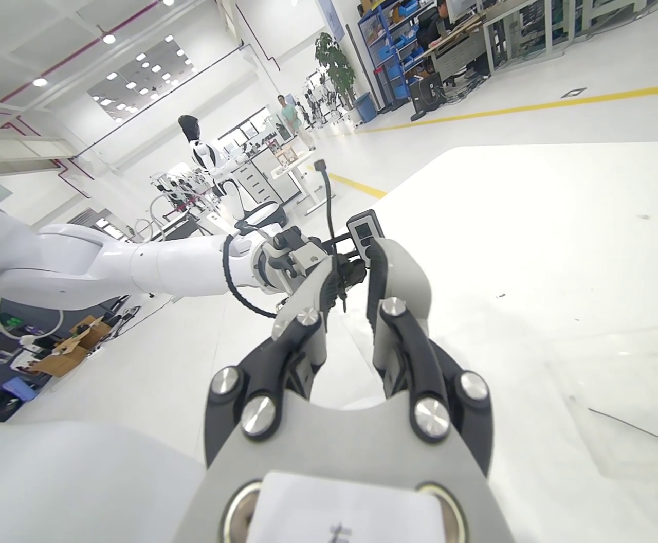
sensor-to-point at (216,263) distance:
0.32 metres
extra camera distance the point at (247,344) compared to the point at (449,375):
1.58 metres
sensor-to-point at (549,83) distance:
2.21 metres
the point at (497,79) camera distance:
2.99 metres
